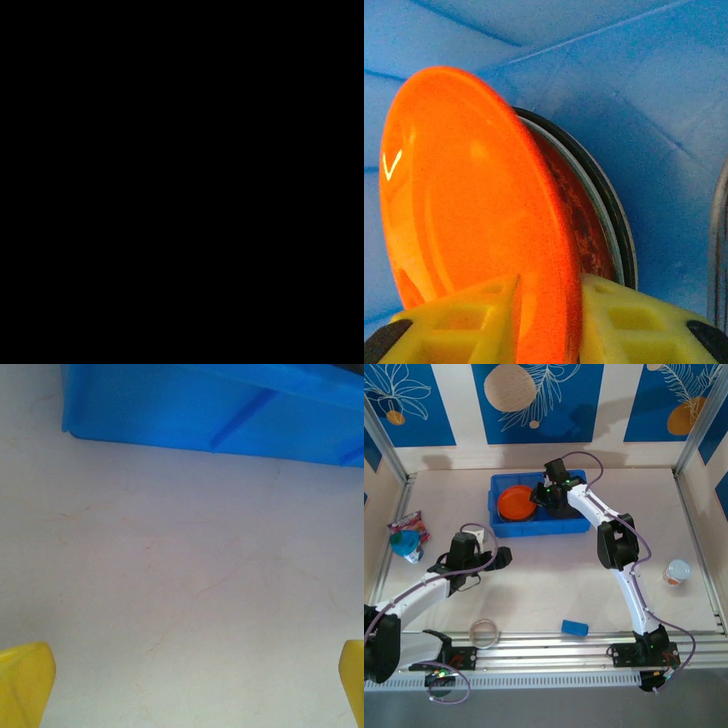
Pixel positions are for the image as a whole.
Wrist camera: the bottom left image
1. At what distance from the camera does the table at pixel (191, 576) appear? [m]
0.195m
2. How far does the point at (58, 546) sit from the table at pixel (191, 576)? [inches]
3.2in
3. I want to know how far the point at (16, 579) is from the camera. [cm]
15.1cm
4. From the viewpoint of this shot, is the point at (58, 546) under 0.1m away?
no
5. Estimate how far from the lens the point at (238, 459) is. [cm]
23.7cm
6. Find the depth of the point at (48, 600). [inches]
6.1in
